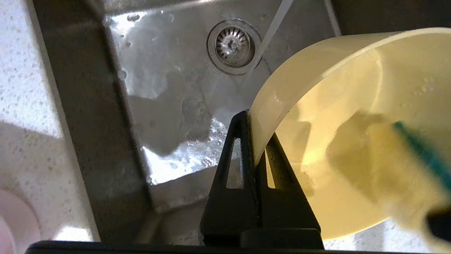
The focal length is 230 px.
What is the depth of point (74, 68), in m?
0.268
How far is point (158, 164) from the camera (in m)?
0.431
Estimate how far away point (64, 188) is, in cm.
20.2
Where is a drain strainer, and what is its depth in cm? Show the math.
Pixel: (234, 41)
Edges: (221, 70), (242, 20)
Span in pixels = sqrt((242 - 221)^2 + (70 - 20)^2) = 54 px
Real span: about 11.8 cm
Depth = focal length * real span / span in pixels = 230 * 11.8 / 54 = 50.3 cm
